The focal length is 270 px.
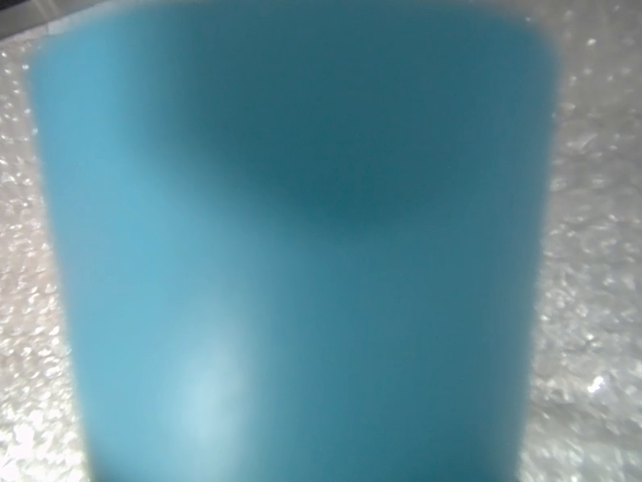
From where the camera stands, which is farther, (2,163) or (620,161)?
(2,163)

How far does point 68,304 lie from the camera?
11.7cm

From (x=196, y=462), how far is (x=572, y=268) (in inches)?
4.90

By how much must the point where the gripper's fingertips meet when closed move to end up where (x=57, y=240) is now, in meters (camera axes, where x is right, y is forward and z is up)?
(-0.116, 0.021, 0.050)

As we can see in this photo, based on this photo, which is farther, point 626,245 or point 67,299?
point 67,299

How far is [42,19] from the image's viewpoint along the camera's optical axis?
0.11 meters

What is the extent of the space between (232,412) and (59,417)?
102 mm

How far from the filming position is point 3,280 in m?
0.12

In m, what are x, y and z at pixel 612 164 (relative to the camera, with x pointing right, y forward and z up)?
(0.092, 0.088, 0.023)

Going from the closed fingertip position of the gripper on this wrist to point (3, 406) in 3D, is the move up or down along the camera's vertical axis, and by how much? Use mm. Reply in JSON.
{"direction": "down", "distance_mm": 23}

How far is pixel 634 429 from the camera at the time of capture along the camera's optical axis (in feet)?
0.29

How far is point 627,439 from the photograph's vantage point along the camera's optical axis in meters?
0.09

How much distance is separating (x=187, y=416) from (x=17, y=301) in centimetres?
9.5

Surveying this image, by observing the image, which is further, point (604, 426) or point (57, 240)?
point (57, 240)

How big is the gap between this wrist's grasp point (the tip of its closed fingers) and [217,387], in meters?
0.04

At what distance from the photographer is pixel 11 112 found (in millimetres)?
118

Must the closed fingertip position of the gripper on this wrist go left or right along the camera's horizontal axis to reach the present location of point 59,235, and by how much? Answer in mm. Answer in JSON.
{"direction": "left", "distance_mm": 115}

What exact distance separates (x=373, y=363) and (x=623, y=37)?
0.12 m

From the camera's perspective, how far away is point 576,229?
92mm

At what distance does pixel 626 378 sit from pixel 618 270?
0.03 metres

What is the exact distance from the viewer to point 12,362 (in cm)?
12.2

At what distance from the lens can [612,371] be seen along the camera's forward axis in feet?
0.29

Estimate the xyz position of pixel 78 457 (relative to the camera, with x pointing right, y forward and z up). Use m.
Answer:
(-0.110, 0.121, -0.092)

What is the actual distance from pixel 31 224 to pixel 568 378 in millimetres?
222

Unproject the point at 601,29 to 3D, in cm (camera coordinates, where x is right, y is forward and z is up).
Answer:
(8.7, 8.5, 6.1)
